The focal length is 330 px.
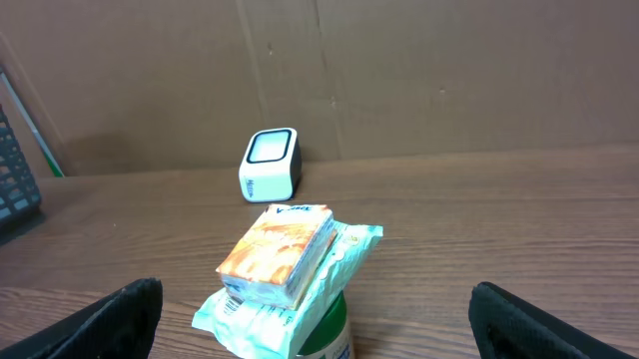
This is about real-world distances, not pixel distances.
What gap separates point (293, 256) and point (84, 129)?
34.12 inches

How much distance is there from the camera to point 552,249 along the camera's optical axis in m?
0.334

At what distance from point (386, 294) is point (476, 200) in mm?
206

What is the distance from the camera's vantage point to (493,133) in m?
0.546

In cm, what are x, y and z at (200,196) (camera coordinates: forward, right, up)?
(60.7, -21.9, -3.5)

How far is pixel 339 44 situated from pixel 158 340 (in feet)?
1.623

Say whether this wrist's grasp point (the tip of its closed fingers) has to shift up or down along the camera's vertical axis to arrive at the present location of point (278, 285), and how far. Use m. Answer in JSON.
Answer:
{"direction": "down", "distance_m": 0.025}

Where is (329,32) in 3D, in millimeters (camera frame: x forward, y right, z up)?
(546, 22, 246)

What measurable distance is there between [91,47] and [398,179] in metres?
0.706

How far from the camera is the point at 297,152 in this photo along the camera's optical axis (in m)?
0.563

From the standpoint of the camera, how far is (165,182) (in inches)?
27.75

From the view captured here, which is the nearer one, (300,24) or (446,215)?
(446,215)

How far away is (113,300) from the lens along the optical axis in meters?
0.076

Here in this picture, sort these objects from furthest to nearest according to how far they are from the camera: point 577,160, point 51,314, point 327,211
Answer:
point 577,160, point 51,314, point 327,211

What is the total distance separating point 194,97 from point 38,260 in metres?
0.392

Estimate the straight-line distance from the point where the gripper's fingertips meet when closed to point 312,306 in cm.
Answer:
11.1

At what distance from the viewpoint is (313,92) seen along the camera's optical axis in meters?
0.604

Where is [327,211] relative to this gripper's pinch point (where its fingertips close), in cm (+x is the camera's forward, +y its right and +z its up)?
(13.5, 0.8, 1.1)

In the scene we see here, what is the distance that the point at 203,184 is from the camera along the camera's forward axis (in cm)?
66.1

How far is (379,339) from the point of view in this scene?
10.95 inches

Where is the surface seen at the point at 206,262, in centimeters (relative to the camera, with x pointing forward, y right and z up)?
(42.1, -14.4, -11.0)

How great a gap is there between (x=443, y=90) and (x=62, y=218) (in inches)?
29.64

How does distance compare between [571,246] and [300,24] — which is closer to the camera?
[571,246]

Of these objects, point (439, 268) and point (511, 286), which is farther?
point (439, 268)

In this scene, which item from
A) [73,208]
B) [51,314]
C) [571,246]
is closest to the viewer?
[571,246]

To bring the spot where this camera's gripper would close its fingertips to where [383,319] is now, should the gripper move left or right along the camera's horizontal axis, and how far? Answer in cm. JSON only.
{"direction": "right", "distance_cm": 6.2}

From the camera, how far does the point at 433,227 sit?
0.401 metres
